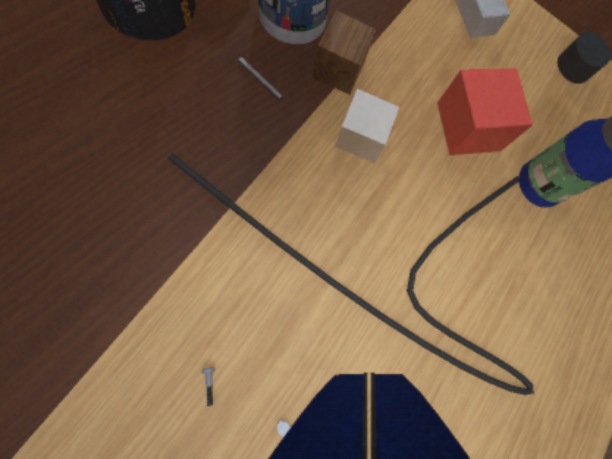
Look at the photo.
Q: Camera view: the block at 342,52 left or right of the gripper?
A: left
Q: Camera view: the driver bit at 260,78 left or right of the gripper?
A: left
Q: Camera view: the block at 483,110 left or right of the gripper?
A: right
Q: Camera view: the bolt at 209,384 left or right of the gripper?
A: left
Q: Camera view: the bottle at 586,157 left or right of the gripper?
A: right
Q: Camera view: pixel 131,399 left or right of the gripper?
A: left
